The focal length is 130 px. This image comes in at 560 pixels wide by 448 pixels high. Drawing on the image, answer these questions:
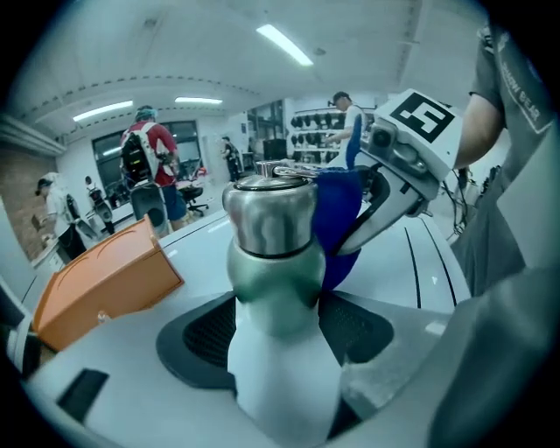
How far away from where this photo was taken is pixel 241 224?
0.213ft

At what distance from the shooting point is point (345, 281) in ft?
0.528

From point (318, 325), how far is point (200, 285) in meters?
0.160

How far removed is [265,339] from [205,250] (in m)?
0.189

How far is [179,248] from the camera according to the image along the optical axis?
23.4cm

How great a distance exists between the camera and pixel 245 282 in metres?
0.074

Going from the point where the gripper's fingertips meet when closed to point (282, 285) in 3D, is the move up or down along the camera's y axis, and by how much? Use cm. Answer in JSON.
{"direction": "up", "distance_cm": 1.9}

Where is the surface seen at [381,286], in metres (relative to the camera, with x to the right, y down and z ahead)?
(0.137, 0.083, 0.144)

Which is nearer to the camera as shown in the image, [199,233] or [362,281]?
[362,281]

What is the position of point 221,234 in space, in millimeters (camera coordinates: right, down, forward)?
(-126, 19, 276)

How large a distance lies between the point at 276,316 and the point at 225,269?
0.457 feet

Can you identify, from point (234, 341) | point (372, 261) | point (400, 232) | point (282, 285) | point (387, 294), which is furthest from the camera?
point (400, 232)

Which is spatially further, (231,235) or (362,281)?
(231,235)

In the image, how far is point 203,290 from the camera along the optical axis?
156 millimetres

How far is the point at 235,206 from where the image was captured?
0.063 meters

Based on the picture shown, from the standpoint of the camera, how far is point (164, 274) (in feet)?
0.443

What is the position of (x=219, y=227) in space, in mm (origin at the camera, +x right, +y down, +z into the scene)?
(-143, 6, 299)

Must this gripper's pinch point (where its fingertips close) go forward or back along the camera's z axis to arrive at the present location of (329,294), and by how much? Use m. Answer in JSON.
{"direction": "back", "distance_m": 0.032}

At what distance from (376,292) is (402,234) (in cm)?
19.0

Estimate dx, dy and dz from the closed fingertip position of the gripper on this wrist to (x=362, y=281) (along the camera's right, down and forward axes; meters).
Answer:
(0.106, 0.024, 0.047)

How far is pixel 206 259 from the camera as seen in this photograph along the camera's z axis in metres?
0.210

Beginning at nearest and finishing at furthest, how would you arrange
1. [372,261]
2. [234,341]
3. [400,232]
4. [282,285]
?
1. [282,285]
2. [234,341]
3. [372,261]
4. [400,232]

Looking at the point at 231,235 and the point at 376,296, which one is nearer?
the point at 376,296

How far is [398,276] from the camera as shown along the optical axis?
150 millimetres

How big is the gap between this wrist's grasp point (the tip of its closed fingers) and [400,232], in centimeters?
30.3

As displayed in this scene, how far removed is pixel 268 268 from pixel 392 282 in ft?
0.630
